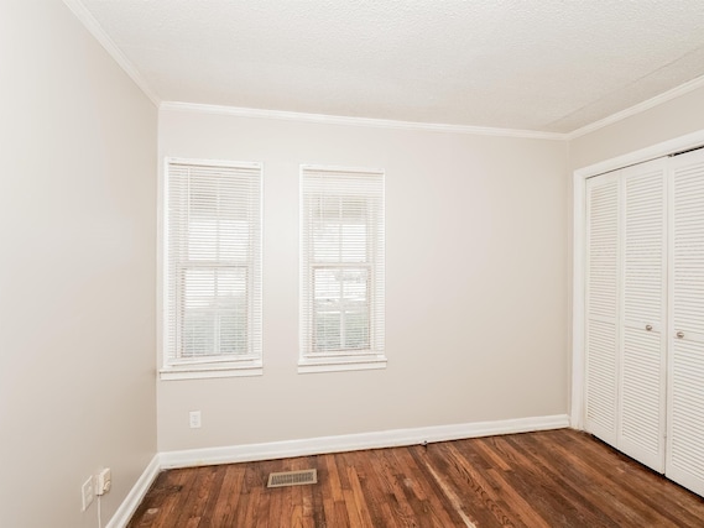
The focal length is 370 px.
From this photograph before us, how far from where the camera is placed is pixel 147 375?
2.60 m

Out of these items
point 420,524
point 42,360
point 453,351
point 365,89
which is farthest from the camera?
point 453,351

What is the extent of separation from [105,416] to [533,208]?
11.3 feet

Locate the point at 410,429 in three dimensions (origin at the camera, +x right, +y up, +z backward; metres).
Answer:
(0.49, -1.38, -3.08)

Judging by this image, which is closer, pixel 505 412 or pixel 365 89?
pixel 365 89

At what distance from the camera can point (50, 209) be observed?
1563 mm

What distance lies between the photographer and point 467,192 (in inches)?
126

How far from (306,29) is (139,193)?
1.47 m

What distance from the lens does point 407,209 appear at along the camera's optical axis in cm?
310

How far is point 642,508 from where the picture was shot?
2.19m

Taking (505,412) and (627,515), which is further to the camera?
(505,412)

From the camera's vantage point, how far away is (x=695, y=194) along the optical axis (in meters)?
2.31

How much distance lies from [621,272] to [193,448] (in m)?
3.53

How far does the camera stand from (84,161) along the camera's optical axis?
5.96 ft

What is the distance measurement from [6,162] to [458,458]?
311cm

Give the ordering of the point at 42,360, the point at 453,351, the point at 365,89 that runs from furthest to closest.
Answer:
the point at 453,351
the point at 365,89
the point at 42,360

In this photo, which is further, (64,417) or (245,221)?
(245,221)

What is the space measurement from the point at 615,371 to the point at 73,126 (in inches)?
152

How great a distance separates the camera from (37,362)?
1.49m

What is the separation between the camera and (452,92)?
8.31 ft

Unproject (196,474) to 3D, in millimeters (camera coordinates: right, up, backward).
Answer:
(-1097, -1488, -2688)

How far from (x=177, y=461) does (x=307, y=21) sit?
2.97m

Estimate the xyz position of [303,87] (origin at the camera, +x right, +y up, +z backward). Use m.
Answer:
(-0.32, 1.17, -2.49)
